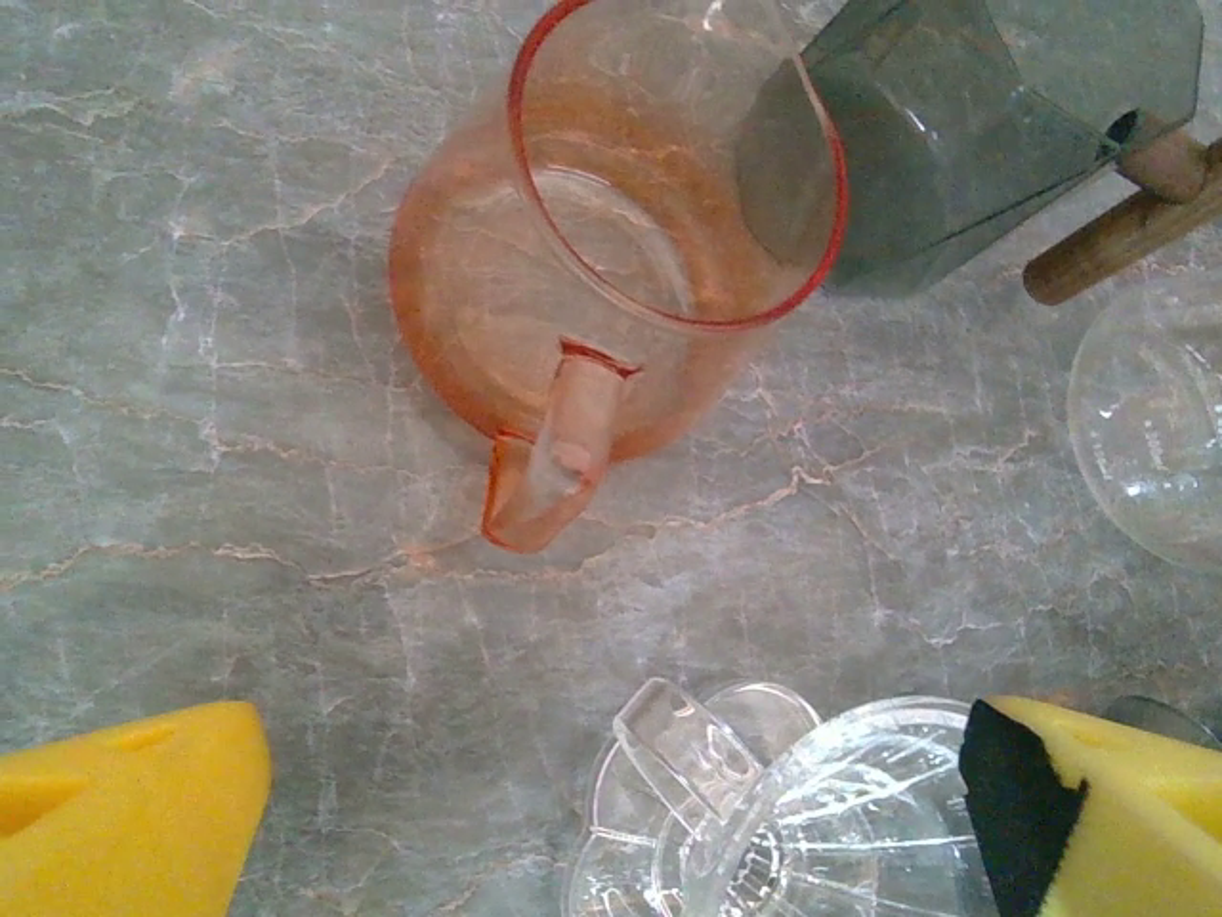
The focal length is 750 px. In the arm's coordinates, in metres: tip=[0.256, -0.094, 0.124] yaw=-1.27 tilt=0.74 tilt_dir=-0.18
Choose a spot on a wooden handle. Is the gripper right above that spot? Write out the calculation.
Wooden handle: pixel (1142, 220)
Spot straight below the gripper: (449, 669)
Offset right in the picture ≈ 0.199 m
Offset up in the picture ≈ 0.132 m
Picture right, in the arm's axes = (cos(yaw), sin(yaw)) = (cos(-1.27), sin(-1.27)) = (0.296, -0.955)
Picture up, in the arm's axes = (-sin(yaw), cos(yaw)) = (0.955, 0.296)
Move = offset right × picture right + offset up × picture up = 0.199 × (0.296, -0.955) + 0.132 × (0.955, 0.296) = (0.185, -0.151) m
Target = tip + move = (0.256, -0.094) + (0.185, -0.151) = (0.441, -0.245) m
Length of the move = √(0.185² + (-0.151)²) = 0.239 m
Lined up (within 0.02 m)? 0.239 ≥ 0.02, so no
